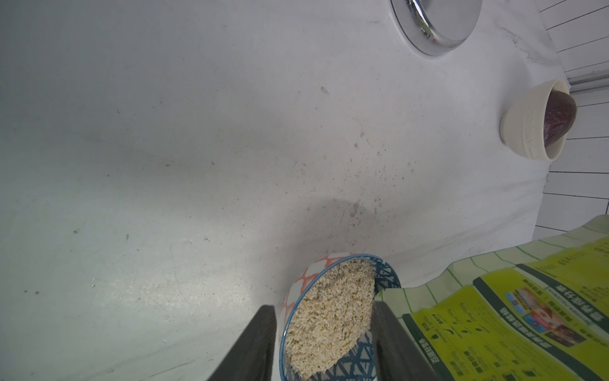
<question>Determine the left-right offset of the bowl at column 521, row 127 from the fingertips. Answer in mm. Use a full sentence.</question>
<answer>Measured sideways from the fingers, the position of the bowl at column 521, row 127 is 309 mm right.</answer>
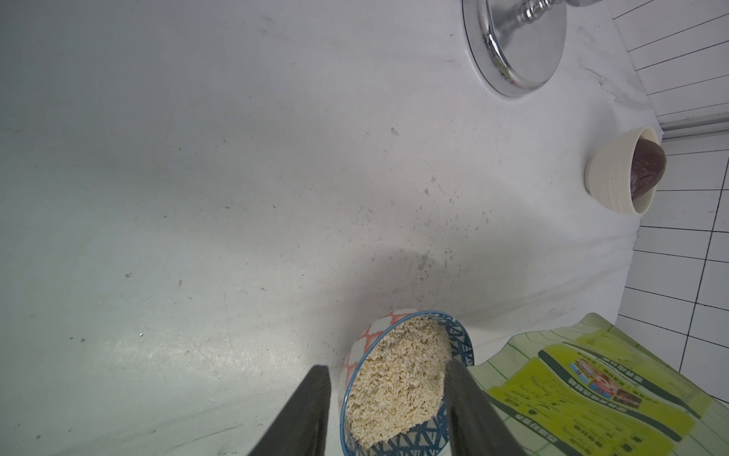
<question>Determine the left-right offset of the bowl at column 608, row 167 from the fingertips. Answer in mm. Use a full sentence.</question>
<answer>Measured sideways from the fingers, the position of the bowl at column 608, row 167 is 313 mm right.</answer>
